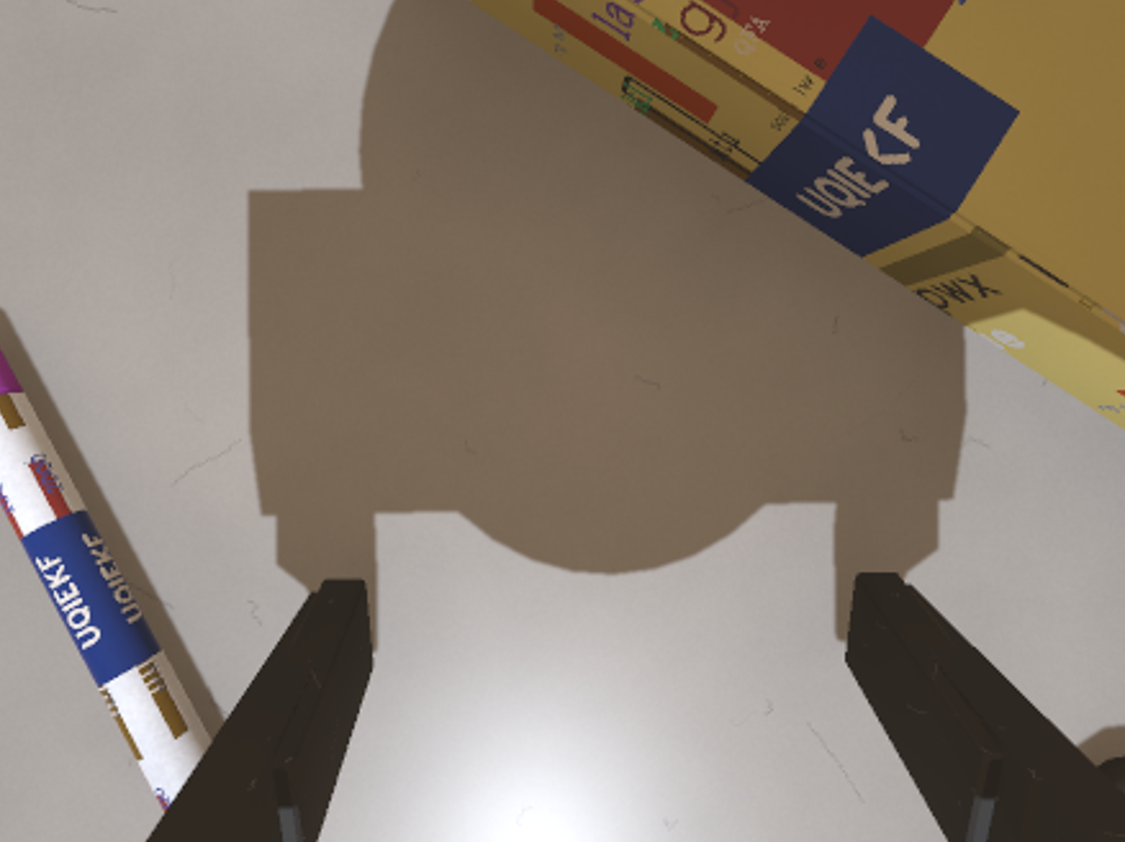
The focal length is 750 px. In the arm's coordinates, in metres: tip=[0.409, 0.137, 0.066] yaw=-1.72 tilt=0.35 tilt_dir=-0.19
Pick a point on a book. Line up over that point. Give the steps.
Book: at (982, 42)
Spot straight below the gripper: (606, 610)
Error right in the image ≈ 0.052 m
Error up in the image ≈ 0.087 m
Image right, in the arm's axes = (cos(yaw), sin(yaw)) = (cos(-1.72), sin(-1.72)) = (-0.149, -0.989)
Image up, in the arm's axes = (-sin(yaw), cos(yaw)) = (0.989, -0.149)
Move = error right × image right + error up × image up = 0.052 × (-0.149, -0.989) + 0.087 × (0.989, -0.149) = (0.078, -0.064) m
Goal = tip + move = (0.409, 0.137) + (0.078, -0.064) = (0.487, 0.073) m
Distance to move = √(0.078² + (-0.064)²) = 0.101 m
Lined up to begin with (within 0.02 m)? 0.101 ≥ 0.02, so no
